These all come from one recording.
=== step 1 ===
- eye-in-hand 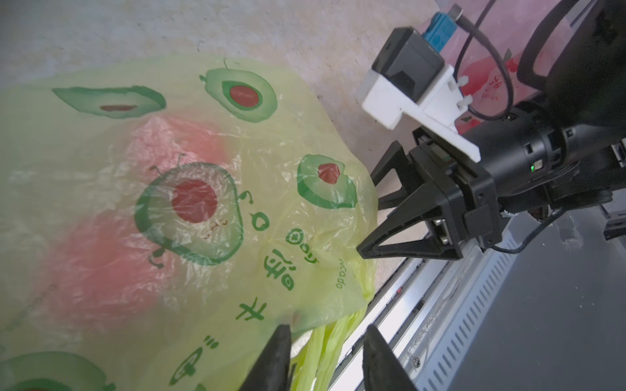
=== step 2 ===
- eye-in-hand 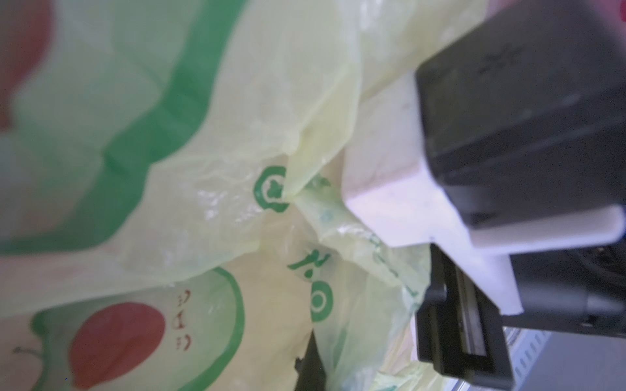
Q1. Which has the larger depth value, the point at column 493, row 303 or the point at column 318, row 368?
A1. point at column 493, row 303

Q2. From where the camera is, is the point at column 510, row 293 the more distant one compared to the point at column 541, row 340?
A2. No.

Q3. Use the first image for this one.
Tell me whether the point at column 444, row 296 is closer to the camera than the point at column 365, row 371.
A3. No.

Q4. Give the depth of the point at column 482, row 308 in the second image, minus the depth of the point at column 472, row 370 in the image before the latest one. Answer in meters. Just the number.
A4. -0.186

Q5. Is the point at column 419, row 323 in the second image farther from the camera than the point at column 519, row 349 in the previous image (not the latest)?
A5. No.

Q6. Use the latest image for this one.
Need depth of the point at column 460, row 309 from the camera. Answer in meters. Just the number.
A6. 0.096

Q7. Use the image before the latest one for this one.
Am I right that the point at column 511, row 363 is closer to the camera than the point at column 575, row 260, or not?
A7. Yes.

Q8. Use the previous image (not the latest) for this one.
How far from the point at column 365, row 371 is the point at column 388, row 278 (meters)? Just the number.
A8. 0.201

